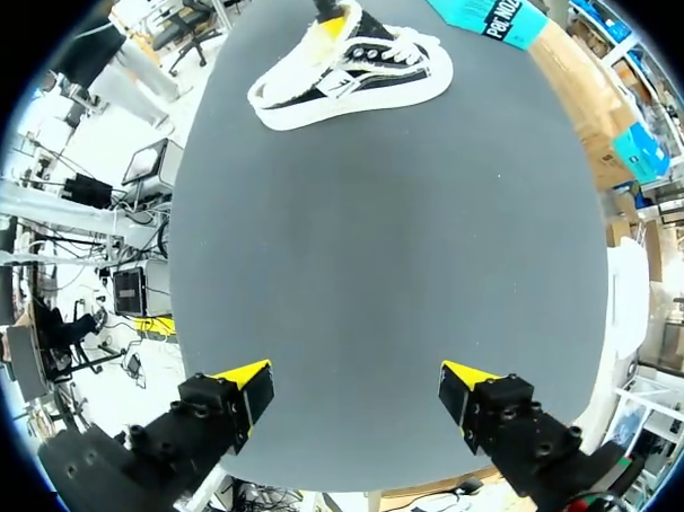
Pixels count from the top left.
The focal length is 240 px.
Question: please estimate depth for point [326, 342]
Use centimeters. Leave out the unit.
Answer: 22.8

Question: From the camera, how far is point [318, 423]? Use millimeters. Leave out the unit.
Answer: 219

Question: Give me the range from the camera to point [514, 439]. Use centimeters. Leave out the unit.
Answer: 3.6

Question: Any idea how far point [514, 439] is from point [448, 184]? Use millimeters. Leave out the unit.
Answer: 252

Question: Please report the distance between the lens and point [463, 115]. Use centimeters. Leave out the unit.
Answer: 24.9

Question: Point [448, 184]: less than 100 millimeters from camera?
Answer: No.

